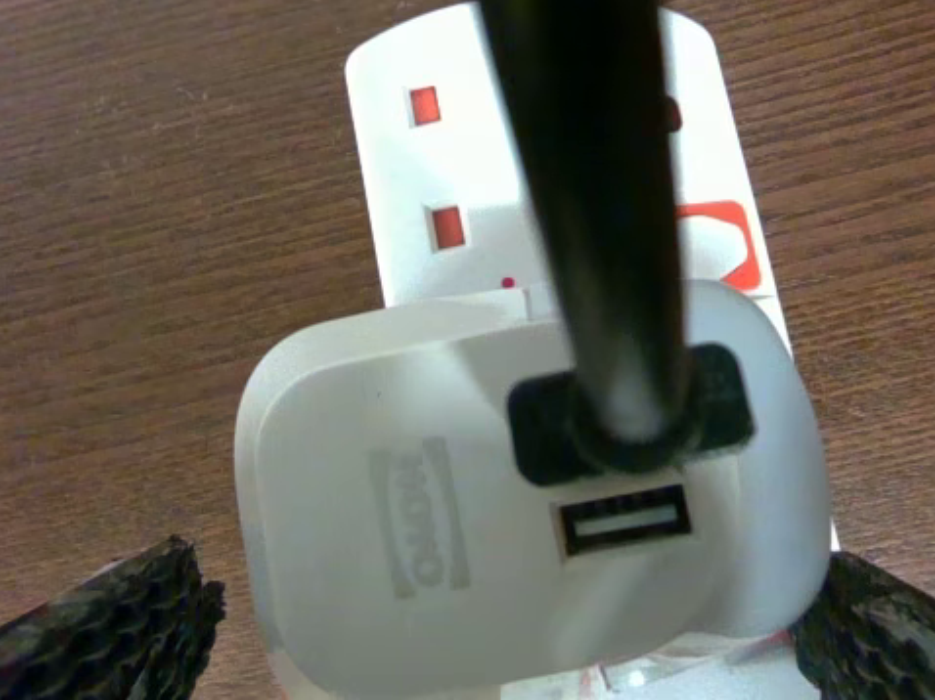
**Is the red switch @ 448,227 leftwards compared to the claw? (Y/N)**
Y

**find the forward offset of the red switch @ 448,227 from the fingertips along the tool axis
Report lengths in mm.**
Approximately 37 millimetres.

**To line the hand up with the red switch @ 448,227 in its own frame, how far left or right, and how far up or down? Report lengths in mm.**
Left by 11 millimetres, up by 44 millimetres.

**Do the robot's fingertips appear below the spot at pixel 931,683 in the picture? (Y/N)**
N.

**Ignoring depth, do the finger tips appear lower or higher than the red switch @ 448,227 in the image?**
Lower.

